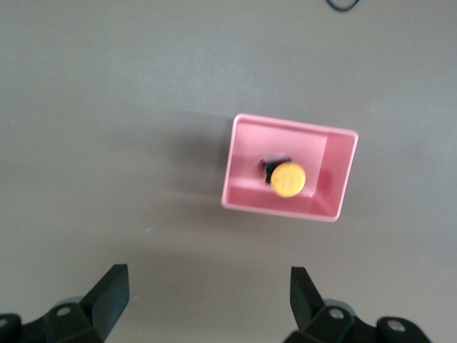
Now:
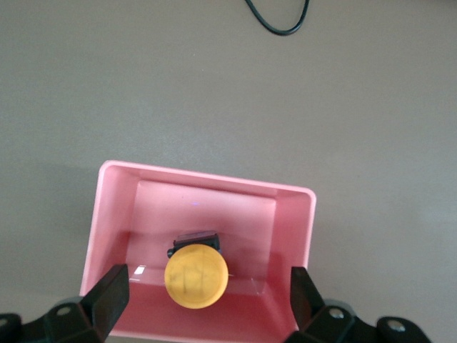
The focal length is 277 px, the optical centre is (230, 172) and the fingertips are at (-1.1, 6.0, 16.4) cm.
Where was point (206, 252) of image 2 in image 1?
[295, 166]
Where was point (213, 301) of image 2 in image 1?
[296, 193]
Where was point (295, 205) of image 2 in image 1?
[342, 141]
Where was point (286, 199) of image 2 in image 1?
[336, 137]
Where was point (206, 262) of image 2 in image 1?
[294, 172]
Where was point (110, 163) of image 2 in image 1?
[239, 116]
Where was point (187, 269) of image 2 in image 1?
[284, 175]
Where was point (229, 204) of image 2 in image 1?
[296, 139]
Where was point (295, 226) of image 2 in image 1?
[341, 154]
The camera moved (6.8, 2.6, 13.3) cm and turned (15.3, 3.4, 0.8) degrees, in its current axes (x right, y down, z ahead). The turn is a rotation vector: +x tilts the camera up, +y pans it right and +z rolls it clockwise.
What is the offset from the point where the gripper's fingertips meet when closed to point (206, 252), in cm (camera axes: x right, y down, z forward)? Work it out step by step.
Same point in image 1: (295, 166)
Lens distortion: small
Corrected for the turn = (295, 166) rotated by (-15.3, -3.4, -0.8) degrees = (280, 240)
Shift in x = 280 − 206 = 74 px
Pixels from centre = 280 − 230 = 50 px
Depth = (focal length × move right − pixels from centre × move ahead) / shift = (277 × 6.8 − 50 × 13.3) / 74 = (1883.6 − 665) / 74 = 1218.6 / 74 = 16.5 cm
Right of the camera = (x − centre x) × depth / focal length = (206 − 230) × 16.5 / 277 = -1.4 cm
Down from the camera = (y − centre y) × depth / focal length = (252 − 172) × 16.5 / 277 = 4.8 cm
Offset = (right, down, depth) − fingertips = (-1.4, 4.8, 16.5) − (-1.1, 6.0, 16.4) = (-0.3, -1.2, 0.1) cm
Between the fingers? maybe
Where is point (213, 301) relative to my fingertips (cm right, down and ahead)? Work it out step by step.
Same point in image 1: (296, 193)
Lens distortion: small
Corrected for the turn = (296, 193) rotated by (-15.3, -3.4, -0.8) degrees = (283, 269)
Shift in x = 283 − 213 = 70 px
Pixels from centre = 283 − 230 = 53 px
Depth = (focal length × move right − pixels from centre × move ahead) / shift = (277 × 6.8 − 53 × 13.3) / 70 = (1883.6 − 704.9) / 70 = 1178.7 / 70 = 16.8 cm
Right of the camera = (x − centre x) × depth / focal length = (213 − 230) × 16.8 / 277 = -1.0 cm
Down from the camera = (y − centre y) × depth / focal length = (301 − 172) × 16.8 / 277 = 7.8 cm
Offset = (right, down, depth) − fingertips = (-1.0, 7.8, 16.8) − (-1.1, 6.0, 16.4) = (0.1, 1.8, 0.4) cm
Between the fingers? no
